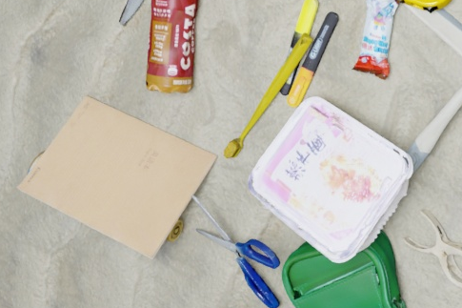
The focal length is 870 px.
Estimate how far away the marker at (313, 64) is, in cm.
102.9
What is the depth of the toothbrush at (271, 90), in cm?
104.4
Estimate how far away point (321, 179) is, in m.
0.938
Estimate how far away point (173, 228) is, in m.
1.092
